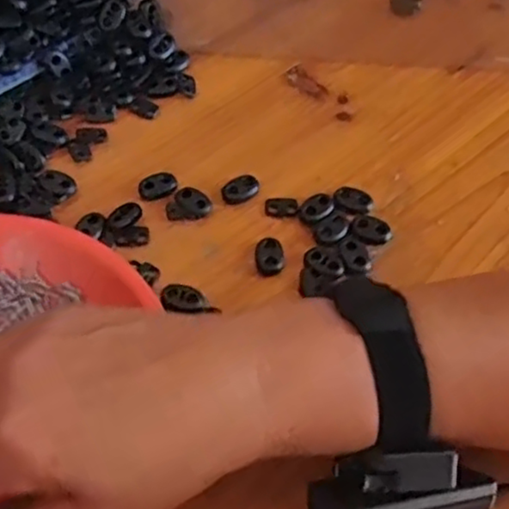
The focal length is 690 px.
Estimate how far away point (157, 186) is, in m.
0.386
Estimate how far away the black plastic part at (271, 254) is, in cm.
36.3
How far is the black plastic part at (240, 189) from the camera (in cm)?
38.8
